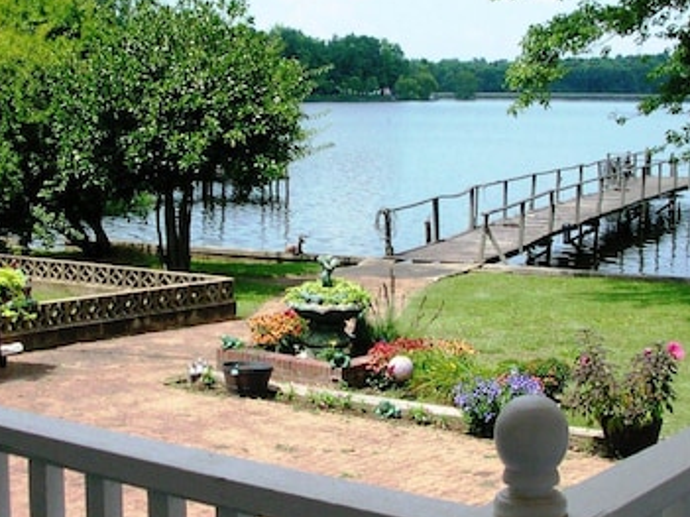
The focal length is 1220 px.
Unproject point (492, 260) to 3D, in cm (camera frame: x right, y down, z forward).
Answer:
(239, 3, 1973)

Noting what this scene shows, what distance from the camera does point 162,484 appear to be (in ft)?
4.97

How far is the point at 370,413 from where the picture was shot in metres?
8.55

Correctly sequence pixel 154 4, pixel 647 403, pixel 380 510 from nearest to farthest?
pixel 380 510 → pixel 647 403 → pixel 154 4

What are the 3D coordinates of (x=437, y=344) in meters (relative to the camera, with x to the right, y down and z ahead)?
(0.74, 0.69, 9.71)

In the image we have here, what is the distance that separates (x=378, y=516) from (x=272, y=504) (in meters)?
0.15

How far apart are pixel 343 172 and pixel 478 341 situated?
38.8 metres

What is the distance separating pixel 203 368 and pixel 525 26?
341 inches

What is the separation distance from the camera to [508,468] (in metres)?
1.19

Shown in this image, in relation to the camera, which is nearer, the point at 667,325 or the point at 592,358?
the point at 592,358

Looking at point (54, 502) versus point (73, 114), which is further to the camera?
point (73, 114)

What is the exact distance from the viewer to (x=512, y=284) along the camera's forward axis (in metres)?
16.4

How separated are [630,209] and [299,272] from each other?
12718 millimetres

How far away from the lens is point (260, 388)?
9.09 meters

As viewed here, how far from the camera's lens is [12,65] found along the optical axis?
15.6m

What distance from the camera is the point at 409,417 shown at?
835 cm

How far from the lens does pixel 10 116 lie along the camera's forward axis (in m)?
15.3

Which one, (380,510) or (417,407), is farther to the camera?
(417,407)

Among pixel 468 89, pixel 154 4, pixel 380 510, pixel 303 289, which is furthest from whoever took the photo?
pixel 468 89

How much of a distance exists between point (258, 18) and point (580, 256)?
413 inches

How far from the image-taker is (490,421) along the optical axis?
789 cm

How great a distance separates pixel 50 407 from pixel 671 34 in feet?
31.1

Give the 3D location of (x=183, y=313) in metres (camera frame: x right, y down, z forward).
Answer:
(-1.67, 0.57, 12.58)
